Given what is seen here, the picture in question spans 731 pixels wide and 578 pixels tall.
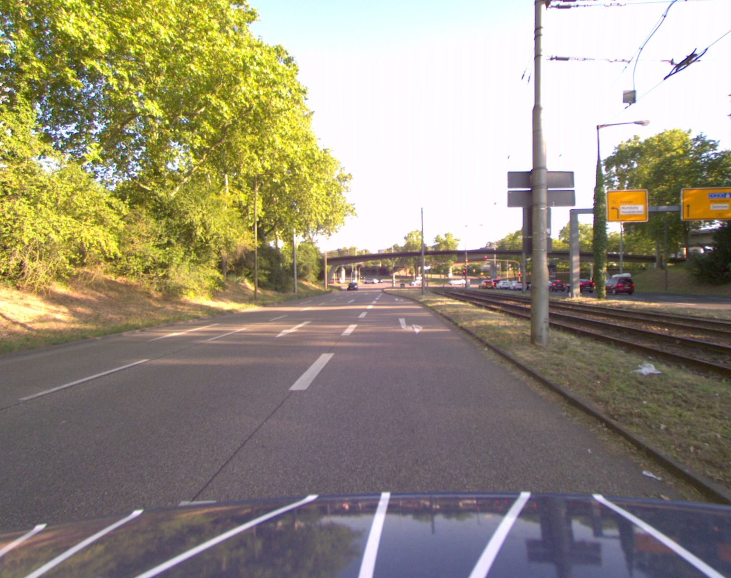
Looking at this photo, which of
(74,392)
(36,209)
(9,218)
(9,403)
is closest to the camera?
(9,403)

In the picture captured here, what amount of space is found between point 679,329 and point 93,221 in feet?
69.4

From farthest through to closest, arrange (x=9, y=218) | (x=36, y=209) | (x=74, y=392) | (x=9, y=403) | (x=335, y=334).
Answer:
(x=36, y=209) > (x=9, y=218) > (x=335, y=334) > (x=74, y=392) > (x=9, y=403)

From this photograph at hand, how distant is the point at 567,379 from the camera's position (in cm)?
576

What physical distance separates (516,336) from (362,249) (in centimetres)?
6710

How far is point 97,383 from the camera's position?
7.67m

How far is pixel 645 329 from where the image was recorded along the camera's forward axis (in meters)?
12.0

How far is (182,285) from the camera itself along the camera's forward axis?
971 inches

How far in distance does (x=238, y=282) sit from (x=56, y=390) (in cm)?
3138

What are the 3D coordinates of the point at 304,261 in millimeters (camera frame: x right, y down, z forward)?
(-9124, -4131, 63501)

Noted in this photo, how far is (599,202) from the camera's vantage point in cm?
2232

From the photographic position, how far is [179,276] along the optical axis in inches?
987

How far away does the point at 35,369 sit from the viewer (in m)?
9.41

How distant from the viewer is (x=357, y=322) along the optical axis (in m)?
16.6

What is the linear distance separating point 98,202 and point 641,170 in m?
61.7

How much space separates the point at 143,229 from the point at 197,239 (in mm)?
3075

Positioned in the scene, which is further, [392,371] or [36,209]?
[36,209]

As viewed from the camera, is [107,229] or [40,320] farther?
[107,229]

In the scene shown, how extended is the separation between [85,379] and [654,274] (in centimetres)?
6121

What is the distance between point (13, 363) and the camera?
10270mm

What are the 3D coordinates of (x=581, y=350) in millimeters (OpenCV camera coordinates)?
(4389, 1253, 8157)

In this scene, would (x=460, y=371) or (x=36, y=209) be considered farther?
(x=36, y=209)

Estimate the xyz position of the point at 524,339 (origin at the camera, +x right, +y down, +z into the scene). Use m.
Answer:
(3.73, 1.19, 9.45)
